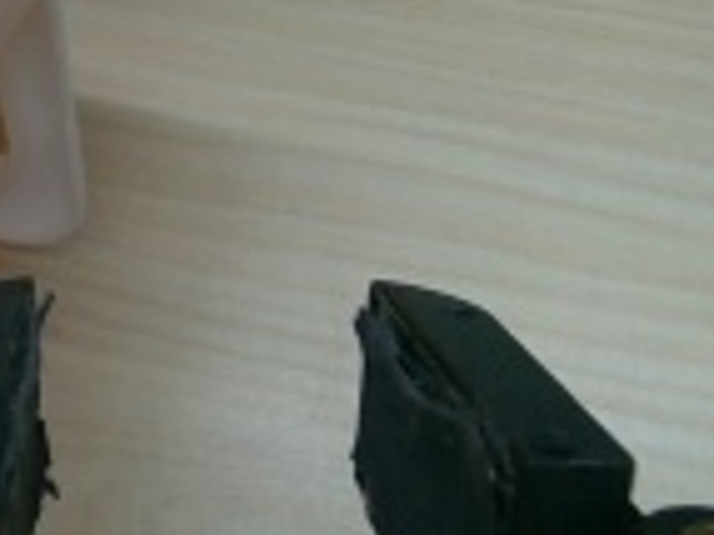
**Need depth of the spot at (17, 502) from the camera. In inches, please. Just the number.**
3.0

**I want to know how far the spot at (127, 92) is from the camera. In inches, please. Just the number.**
11.2

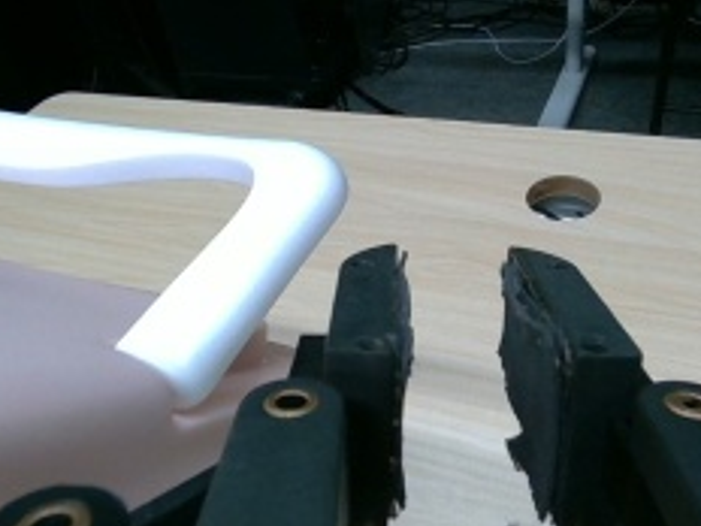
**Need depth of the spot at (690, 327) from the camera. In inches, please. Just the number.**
13.6

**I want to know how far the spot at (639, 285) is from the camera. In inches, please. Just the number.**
14.7

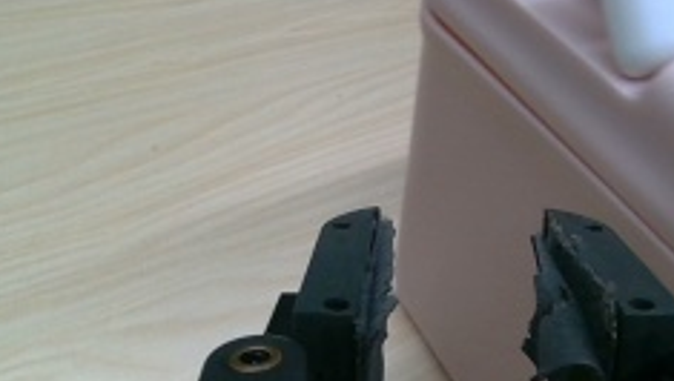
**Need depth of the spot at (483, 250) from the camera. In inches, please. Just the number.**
6.9

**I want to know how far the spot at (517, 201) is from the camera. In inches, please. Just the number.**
5.9

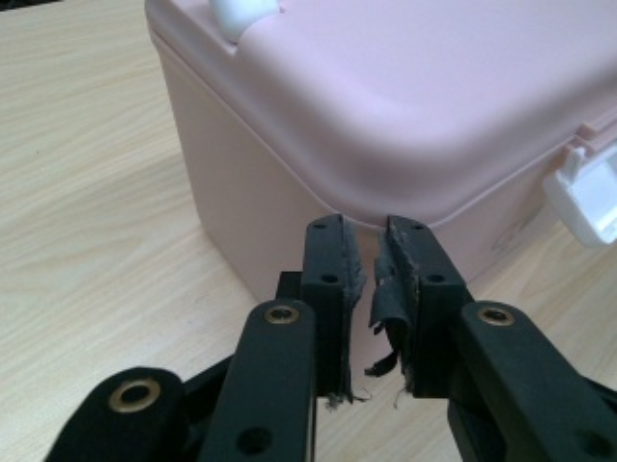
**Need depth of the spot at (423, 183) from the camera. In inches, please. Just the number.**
3.6

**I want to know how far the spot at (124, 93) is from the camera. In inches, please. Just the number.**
14.1

